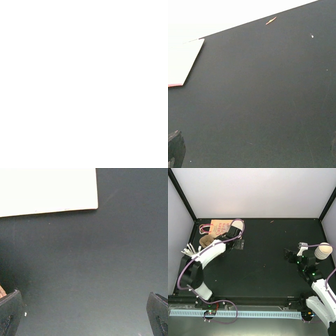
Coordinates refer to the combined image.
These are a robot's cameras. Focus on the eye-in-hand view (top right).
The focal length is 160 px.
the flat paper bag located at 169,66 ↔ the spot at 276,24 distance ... 41.1 cm
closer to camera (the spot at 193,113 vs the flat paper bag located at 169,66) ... the spot at 193,113
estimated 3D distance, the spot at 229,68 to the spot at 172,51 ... 34.6 cm
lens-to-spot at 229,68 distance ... 44.8 cm
